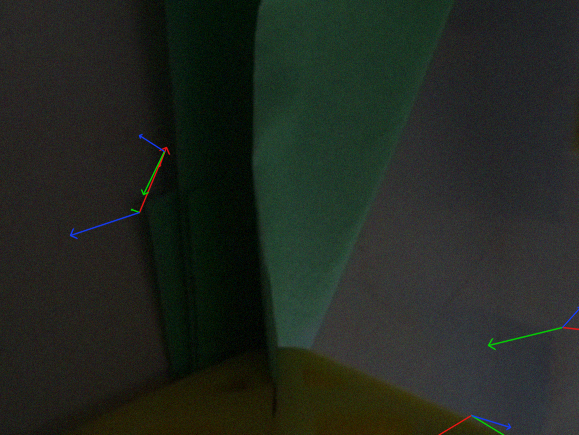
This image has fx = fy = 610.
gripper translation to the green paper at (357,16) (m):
0.013 to the right, 0.050 up and 0.026 forward
